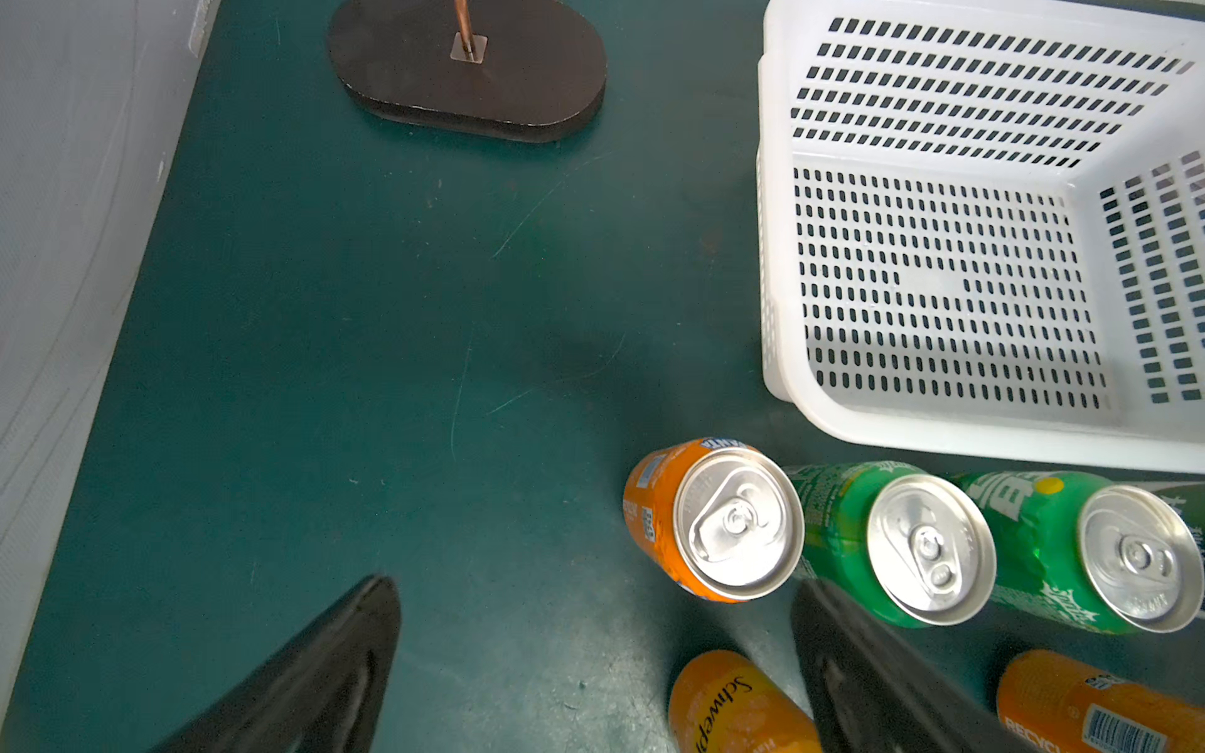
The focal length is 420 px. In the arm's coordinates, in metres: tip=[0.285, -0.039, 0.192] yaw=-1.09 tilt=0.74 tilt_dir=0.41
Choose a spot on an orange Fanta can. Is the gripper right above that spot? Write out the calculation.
Orange Fanta can: at (713, 513)
Spot straight below the gripper: (579, 530)
Gap right in the picture ≈ 0.052 m
Gap up in the picture ≈ 0.015 m
Picture right, in the arm's axes = (cos(yaw), sin(yaw)) = (cos(-1.09), sin(-1.09)) = (0.462, -0.887)
Picture up, in the arm's axes = (-sin(yaw), cos(yaw)) = (0.887, 0.462)
Move = gap right × picture right + gap up × picture up = 0.052 × (0.462, -0.887) + 0.015 × (0.887, 0.462) = (0.037, -0.039) m
Goal = tip + move = (0.285, -0.039) + (0.037, -0.039) = (0.322, -0.078) m
Distance to move = √(0.037² + (-0.039)²) = 0.054 m
Lined up (within 0.02 m)? 0.054 ≥ 0.02, so no
